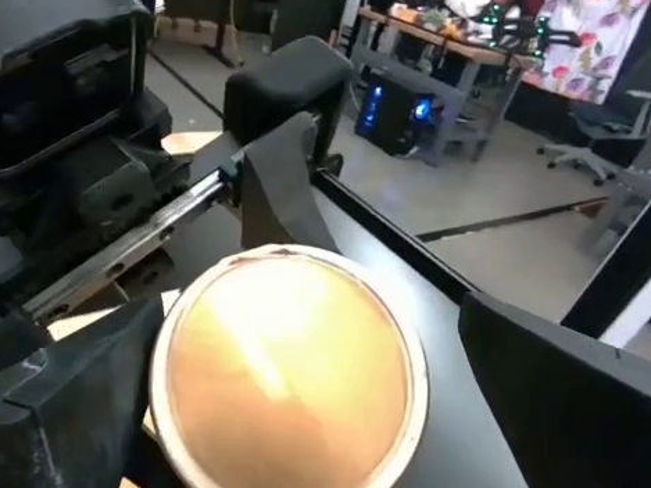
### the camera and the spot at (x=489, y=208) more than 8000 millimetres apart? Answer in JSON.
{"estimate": false}

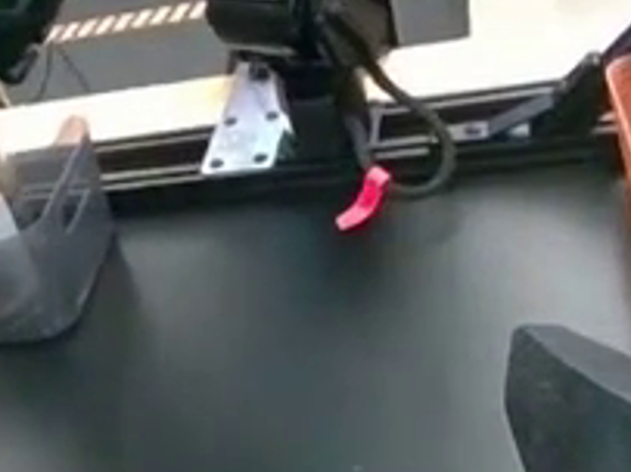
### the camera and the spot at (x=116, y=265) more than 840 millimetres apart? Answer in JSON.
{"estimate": false}

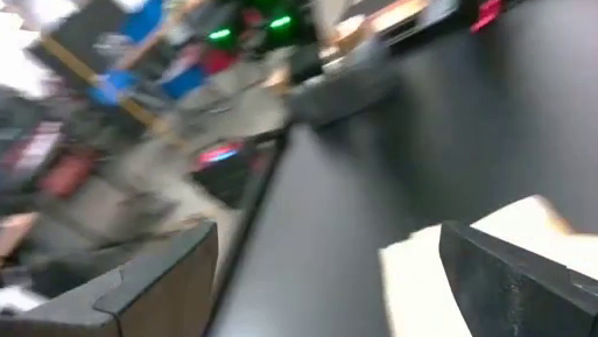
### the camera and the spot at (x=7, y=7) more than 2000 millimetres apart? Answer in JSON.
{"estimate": true}

